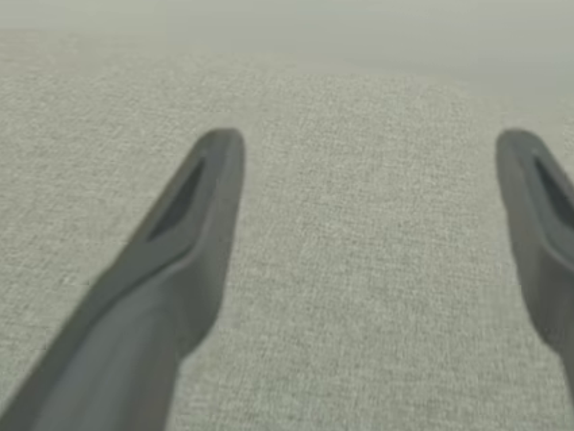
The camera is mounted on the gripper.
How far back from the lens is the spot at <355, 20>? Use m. Approx. 0.714m.
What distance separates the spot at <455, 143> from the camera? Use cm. Approx. 35.2cm.
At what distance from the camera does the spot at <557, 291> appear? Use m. Approx. 0.077m.
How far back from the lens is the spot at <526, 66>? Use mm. Approx. 693mm.
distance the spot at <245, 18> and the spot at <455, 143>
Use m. Approx. 0.459m.
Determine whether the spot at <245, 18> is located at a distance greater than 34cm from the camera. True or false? True.
